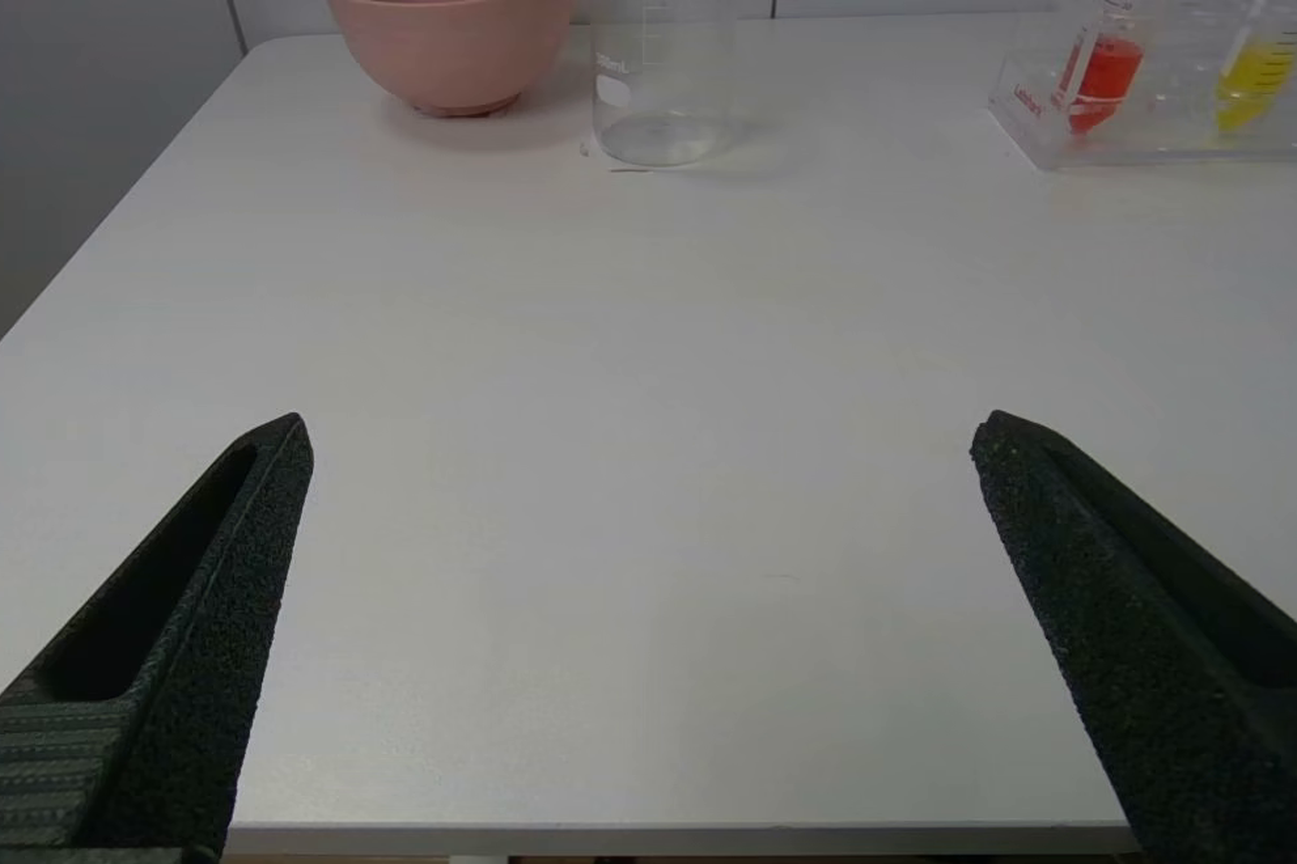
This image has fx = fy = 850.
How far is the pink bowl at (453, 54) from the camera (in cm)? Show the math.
Actual size: about 11.4 cm
Edge pixels: (355, 58), (554, 58)
Size in pixels = 554 - 355 = 199 px
Distance = focal length * actual size / size in pixels = 850 * 11.4 / 199 = 48.7 cm
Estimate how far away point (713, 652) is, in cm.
24.4
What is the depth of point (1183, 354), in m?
0.326
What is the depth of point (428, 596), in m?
0.262
